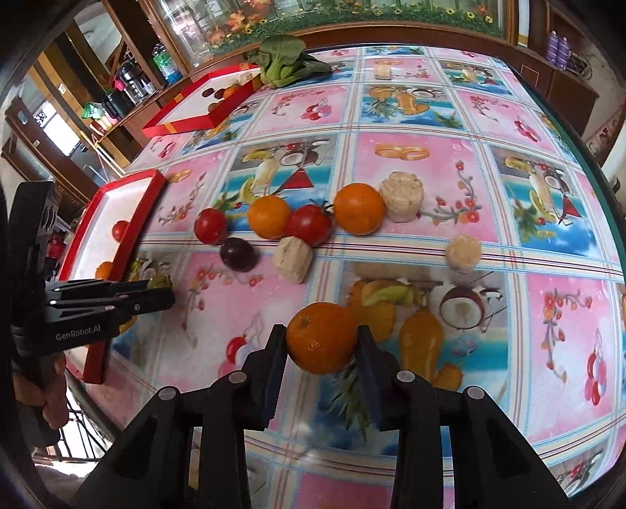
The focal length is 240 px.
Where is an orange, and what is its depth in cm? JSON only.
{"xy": [322, 331], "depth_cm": 10.3}
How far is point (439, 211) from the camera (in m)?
0.169
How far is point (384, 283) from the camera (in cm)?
15.7
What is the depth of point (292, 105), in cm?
28.9
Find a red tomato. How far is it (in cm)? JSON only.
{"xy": [209, 227], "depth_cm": 18.7}
